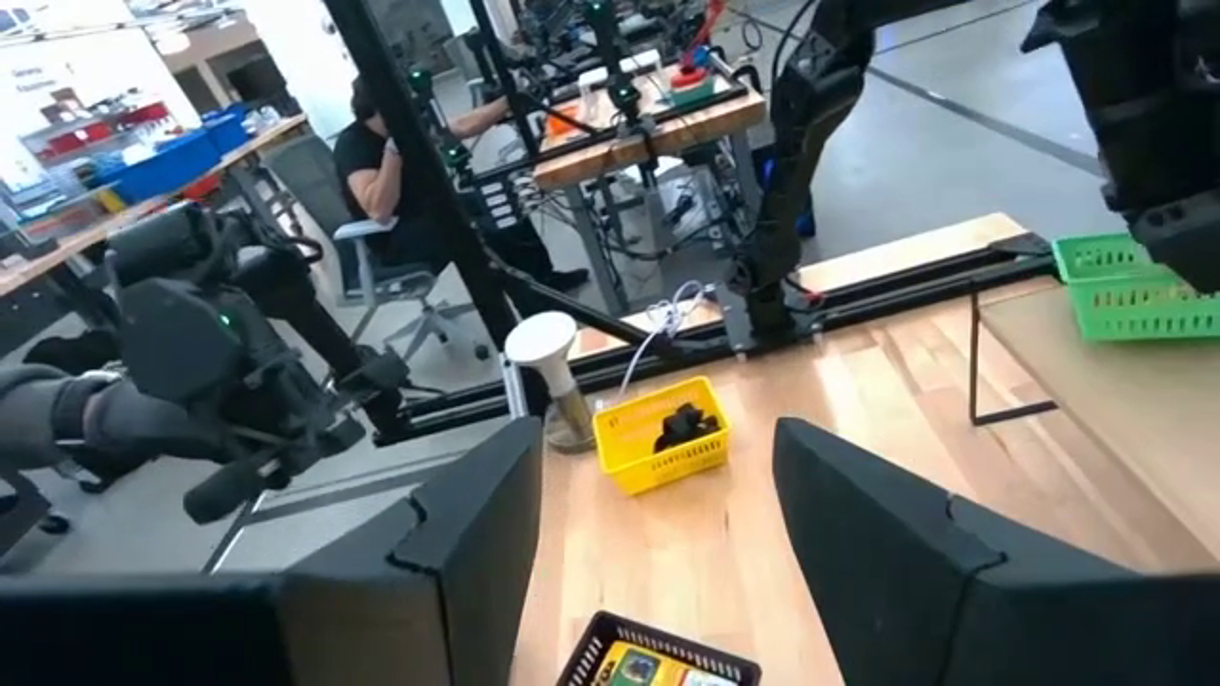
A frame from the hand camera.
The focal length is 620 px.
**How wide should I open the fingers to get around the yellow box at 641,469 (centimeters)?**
About 15.5 centimeters

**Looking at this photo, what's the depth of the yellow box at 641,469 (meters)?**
About 0.705 meters

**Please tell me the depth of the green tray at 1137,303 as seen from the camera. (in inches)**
About 18.2 inches

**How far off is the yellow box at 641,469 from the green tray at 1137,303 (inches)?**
About 18.4 inches

